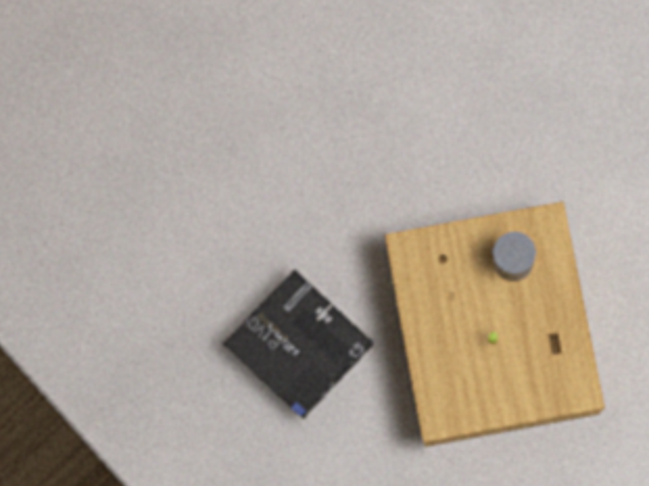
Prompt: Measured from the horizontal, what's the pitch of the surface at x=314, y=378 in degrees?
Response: Approx. 1 degree

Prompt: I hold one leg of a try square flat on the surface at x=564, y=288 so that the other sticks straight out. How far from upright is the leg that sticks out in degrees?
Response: Approx. 0 degrees

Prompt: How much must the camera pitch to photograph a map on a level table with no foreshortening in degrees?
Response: Approx. 12 degrees

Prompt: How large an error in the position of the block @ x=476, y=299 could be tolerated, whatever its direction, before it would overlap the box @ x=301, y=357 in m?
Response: Approx. 0.018 meters

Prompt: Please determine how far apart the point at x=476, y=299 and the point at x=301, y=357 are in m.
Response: Approx. 0.108 meters

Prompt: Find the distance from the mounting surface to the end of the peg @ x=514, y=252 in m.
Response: Approx. 0.030 meters

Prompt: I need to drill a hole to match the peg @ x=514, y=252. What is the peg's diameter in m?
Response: Approx. 0.023 meters

